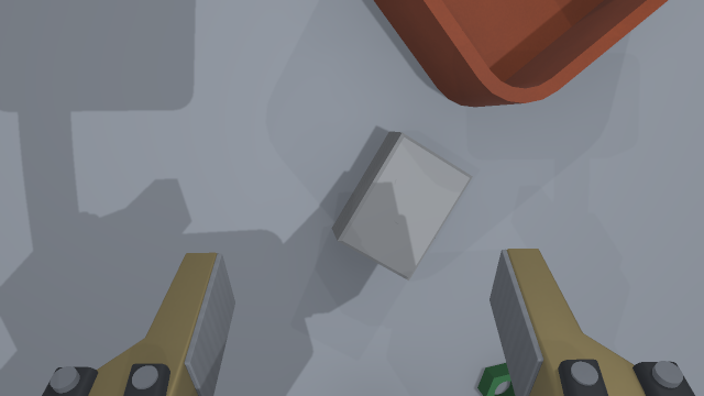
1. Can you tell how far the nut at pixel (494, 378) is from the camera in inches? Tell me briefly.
It's 9.1 inches away.
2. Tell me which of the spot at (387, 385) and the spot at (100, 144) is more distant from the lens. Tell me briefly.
The spot at (387, 385) is the farther one.
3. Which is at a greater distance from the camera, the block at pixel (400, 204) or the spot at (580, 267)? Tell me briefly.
Probably the spot at (580, 267).
